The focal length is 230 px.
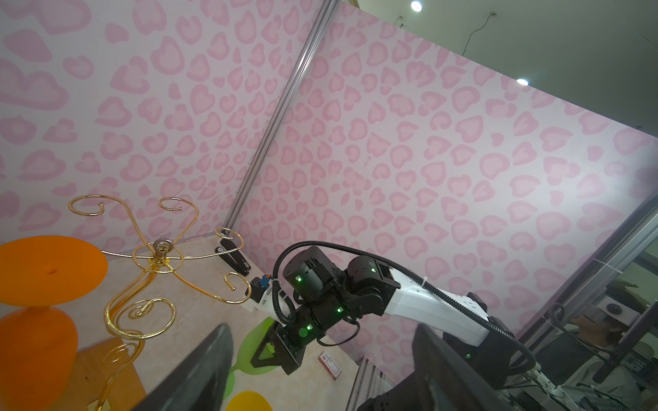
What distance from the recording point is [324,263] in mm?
372

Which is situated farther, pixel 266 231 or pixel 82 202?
pixel 266 231

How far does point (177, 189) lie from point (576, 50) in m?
2.83

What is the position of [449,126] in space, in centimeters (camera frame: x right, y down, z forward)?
(39.6, -22.6, 70.1)

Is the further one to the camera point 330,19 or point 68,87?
point 330,19

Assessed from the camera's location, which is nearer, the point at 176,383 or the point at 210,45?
the point at 176,383

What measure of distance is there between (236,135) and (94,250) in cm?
61.5

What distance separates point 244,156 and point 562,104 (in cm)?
96.5

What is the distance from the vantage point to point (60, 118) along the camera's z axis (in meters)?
0.43

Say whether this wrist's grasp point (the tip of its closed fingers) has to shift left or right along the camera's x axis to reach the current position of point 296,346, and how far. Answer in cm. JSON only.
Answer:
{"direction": "left", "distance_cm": 3.9}

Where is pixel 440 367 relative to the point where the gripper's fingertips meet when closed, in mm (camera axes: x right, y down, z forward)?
(39, -3, -22)

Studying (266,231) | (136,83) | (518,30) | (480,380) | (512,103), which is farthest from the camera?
(518,30)

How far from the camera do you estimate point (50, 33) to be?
0.37m

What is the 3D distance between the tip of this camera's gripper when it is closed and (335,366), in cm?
74.4

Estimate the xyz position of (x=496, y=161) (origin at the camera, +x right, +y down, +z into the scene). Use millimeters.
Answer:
(509, -118, 661)

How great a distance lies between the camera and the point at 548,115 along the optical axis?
61.1cm

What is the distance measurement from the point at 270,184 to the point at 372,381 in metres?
0.75

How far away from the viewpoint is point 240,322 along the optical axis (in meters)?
0.67

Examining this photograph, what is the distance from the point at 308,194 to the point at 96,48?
0.63m

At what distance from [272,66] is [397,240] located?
26.82 inches

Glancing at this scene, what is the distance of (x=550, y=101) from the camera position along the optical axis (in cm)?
60.8

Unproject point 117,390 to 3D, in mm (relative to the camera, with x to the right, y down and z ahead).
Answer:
(-360, 307, 407)

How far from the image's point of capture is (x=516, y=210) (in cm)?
64.6

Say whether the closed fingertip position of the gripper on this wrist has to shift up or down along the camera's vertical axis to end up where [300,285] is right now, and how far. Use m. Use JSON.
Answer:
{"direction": "down", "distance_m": 0.067}

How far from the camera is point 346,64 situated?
798 mm

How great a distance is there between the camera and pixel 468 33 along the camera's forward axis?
212.5 centimetres

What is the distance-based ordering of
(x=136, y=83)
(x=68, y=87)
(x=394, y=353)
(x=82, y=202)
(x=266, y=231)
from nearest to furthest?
(x=68, y=87) → (x=136, y=83) → (x=82, y=202) → (x=394, y=353) → (x=266, y=231)
